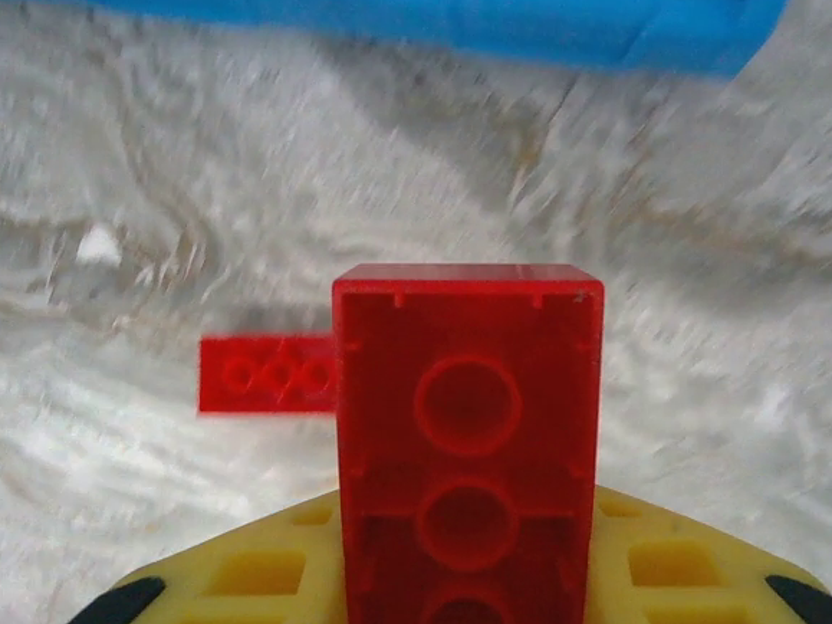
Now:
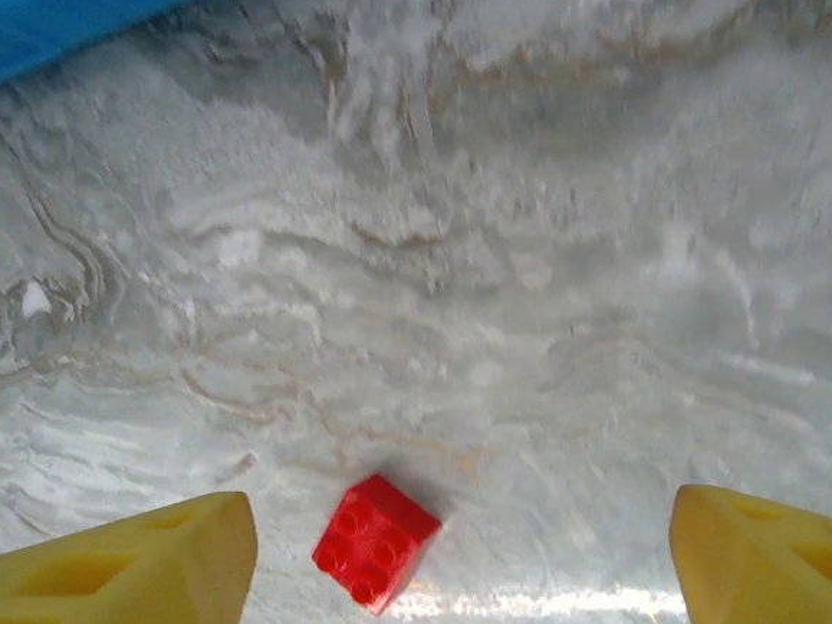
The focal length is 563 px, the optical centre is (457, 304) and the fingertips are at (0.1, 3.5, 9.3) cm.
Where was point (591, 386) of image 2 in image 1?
[682, 488]
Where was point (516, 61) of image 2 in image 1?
[688, 218]
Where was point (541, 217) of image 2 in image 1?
[676, 346]
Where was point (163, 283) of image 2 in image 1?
[281, 282]
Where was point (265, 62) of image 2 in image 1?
[457, 120]
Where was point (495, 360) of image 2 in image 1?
[611, 448]
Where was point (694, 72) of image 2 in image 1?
[815, 281]
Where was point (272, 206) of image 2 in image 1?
[431, 251]
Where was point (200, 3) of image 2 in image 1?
[409, 41]
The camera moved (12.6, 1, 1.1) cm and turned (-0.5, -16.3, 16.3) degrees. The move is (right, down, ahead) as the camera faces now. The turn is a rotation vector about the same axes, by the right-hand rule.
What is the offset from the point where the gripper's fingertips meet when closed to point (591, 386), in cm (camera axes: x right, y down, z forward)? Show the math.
Same point in image 1: (682, 488)
Lens distortion: small
Corrected for the turn = (682, 488) rotated by (0.5, 16.3, -16.3) degrees = (950, 408)
Shift in x = 950 − 591 = 359 px
Pixels from centre = 950 − 457 = 493 px
Depth = (focal length × move right − pixels from centre × move ahead) / shift = (563 × 12.6 − 493 × 1.1) / 359 = (7093.8 − 542.3) / 359 = 6551.5 / 359 = 18.2 cm
Right of the camera = (x − centre x) × depth / focal length = (591 − 457) × 18.2 / 563 = 4.3 cm
Down from the camera = (y − centre y) × depth / focal length = (386 − 304) × 18.2 / 563 = 2.7 cm
From the fingertips = (right, down, depth) − fingertips = (4.3, 2.7, 18.2) − (0.1, 3.5, 9.3) = (4.2, -0.8, 8.9) cm
Is that point where the fingertips would close? no
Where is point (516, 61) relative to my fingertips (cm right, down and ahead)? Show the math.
Same point in image 1: (688, 218)
Lens distortion: small
Corrected for the turn = (688, 218) rotated by (0.5, 16.3, -16.3) degrees = (861, 100)
Shift in x = 861 − 516 = 345 px
Pixels from centre = 861 − 457 = 404 px
Depth = (focal length × move right − pixels from centre × move ahead) / shift = (563 × 12.6 − 404 × 1.1) / 345 = (7093.8 − 444.4) / 345 = 6649.4 / 345 = 19.3 cm
Right of the camera = (x − centre x) × depth / focal length = (516 − 457) × 19.3 / 563 = 2.0 cm
Down from the camera = (y − centre y) × depth / focal length = (61 − 304) × 19.3 / 563 = -8.3 cm
From the fingertips = (right, down, depth) − fingertips = (2.0, -8.3, 19.3) − (0.1, 3.5, 9.3) = (1.9, -11.8, 10.0) cm
Is that point where the fingertips would close? no
